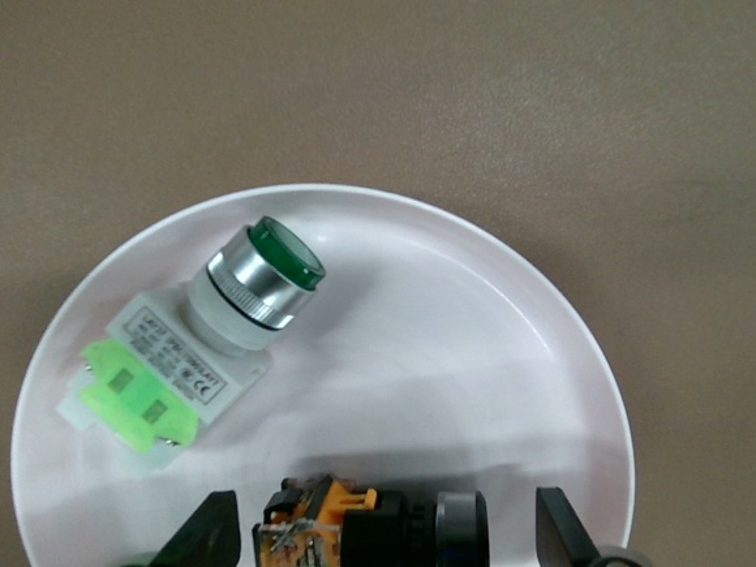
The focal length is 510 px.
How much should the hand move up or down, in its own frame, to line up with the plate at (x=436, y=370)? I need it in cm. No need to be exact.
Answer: Up 4 centimetres
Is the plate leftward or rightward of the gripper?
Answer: Right
